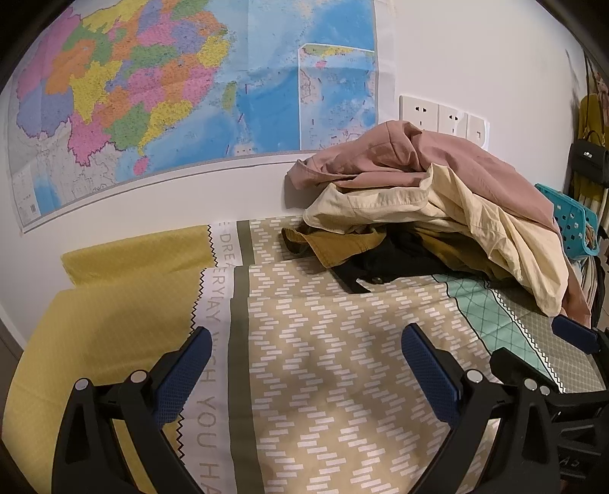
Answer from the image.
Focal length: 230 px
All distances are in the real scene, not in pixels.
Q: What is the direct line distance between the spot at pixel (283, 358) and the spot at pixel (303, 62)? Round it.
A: 42 cm.
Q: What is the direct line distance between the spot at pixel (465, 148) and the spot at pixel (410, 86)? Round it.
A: 15 cm.
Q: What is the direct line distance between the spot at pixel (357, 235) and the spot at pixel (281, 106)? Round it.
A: 23 cm.
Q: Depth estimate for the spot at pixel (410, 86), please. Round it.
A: 30 cm.
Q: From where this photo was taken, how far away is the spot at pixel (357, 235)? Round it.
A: 28 cm.
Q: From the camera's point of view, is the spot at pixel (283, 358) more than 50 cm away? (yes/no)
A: No.
